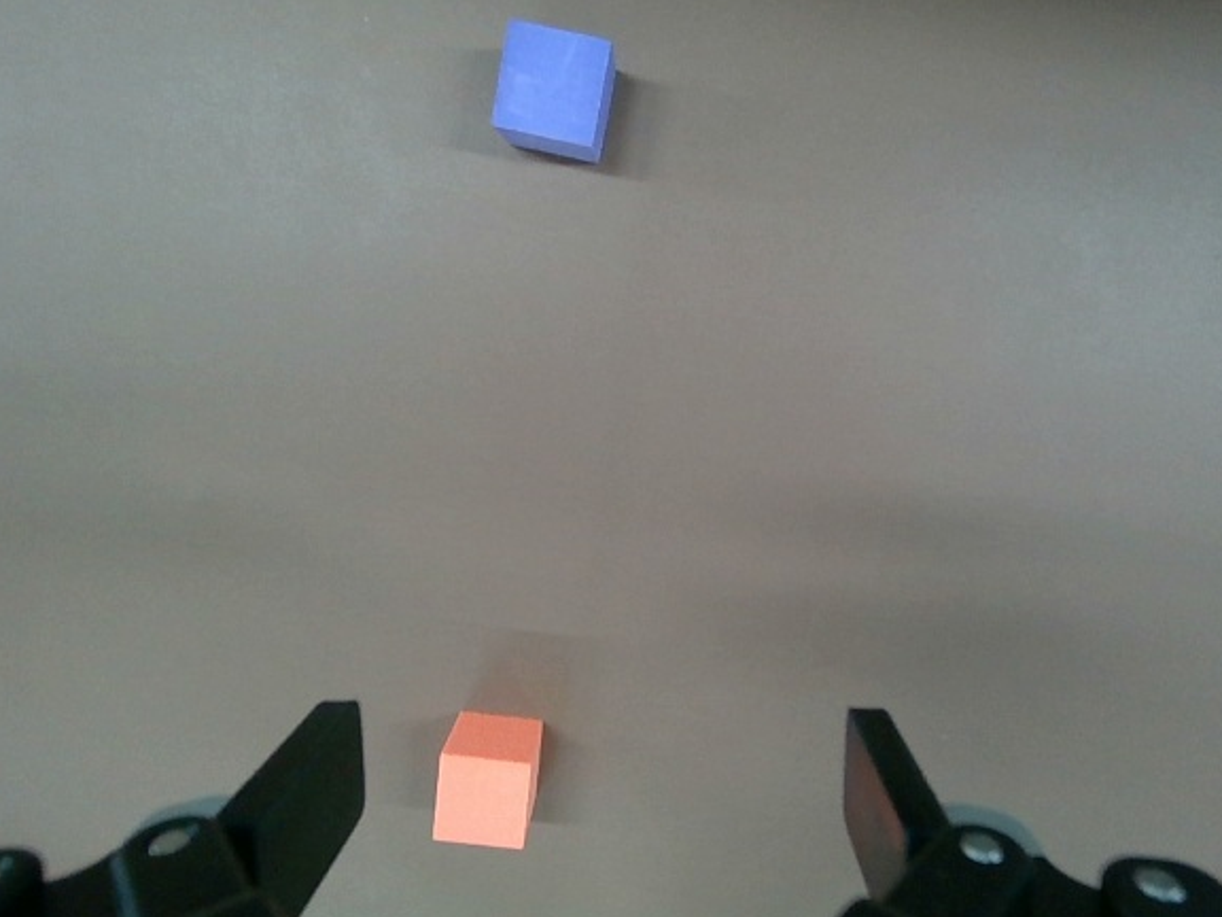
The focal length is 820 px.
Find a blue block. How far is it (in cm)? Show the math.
Pixel: (554, 96)
Endpoints: (499, 81), (610, 101)
Apparent size = √((610 − 499)² + (101 − 81)²) = 113 px
Actual size ≈ 6.4 cm
Distance from the camera = focal length × actual size ÷ apparent size = 820 × 6.4 ÷ 113 = 46.4 cm
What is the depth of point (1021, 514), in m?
0.571
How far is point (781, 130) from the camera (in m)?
0.529
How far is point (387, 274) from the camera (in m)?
0.538
